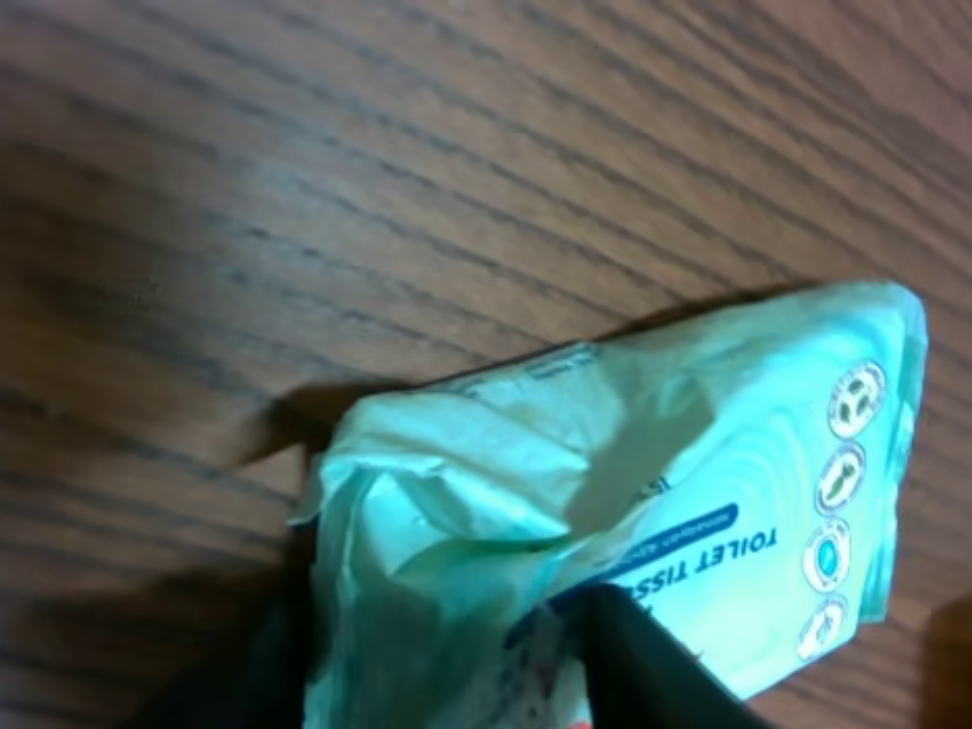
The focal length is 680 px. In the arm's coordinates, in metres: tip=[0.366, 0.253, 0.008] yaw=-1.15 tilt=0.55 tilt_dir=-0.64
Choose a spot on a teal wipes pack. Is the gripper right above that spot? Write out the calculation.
Teal wipes pack: pixel (669, 464)
Spot straight below the gripper: (458, 618)
Error right in the picture ≈ 0.030 m
Error up in the picture ≈ 0.021 m
Picture right, in the arm's axes = (cos(yaw), sin(yaw)) = (cos(-1.15), sin(-1.15)) = (0.408, -0.913)
Picture up, in the arm's axes = (-sin(yaw), cos(yaw)) = (0.913, 0.408)
Move = error right * picture right + error up * picture up = 0.030 * (0.408, -0.913) + 0.021 * (0.913, 0.408) = (0.031, -0.019) m
New position = tip + move = (0.366, 0.253) + (0.031, -0.019) = (0.397, 0.234) m
Length of the move = sqrt(0.031^2 + (-0.019)^2) = 0.036 m
Lined up (within 0.02 m)? 0.036 >= 0.02, so no
